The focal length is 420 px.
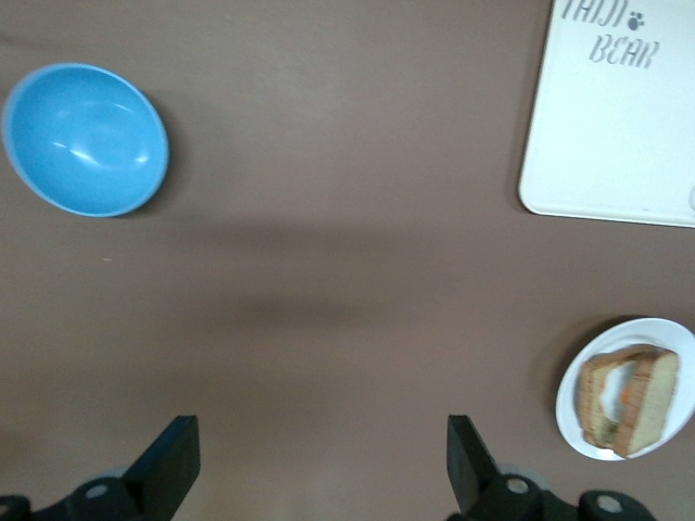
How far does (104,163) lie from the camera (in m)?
0.43

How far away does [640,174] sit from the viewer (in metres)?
0.52

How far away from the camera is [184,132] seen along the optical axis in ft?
1.44

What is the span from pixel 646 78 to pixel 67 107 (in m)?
0.63

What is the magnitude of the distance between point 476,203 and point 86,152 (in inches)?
16.88

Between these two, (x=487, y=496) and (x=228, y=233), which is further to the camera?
(x=228, y=233)

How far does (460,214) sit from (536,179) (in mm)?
101

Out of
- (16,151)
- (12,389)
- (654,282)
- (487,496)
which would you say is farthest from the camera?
(654,282)

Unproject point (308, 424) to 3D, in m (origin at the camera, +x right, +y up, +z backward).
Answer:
(-0.055, -0.211, -0.554)

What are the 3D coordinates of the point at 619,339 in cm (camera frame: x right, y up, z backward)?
(37.0, -10.2, -57.5)

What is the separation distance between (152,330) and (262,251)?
16.0cm

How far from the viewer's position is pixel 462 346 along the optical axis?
1.823ft

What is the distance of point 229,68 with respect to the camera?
42.9 cm

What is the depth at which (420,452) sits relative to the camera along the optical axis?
591 mm

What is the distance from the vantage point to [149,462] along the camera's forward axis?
0.384 ft

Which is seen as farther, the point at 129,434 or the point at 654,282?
the point at 654,282

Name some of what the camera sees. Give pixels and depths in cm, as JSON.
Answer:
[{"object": "plate", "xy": [572, 417], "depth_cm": 58.9}]

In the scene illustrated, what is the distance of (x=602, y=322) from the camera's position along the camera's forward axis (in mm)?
578
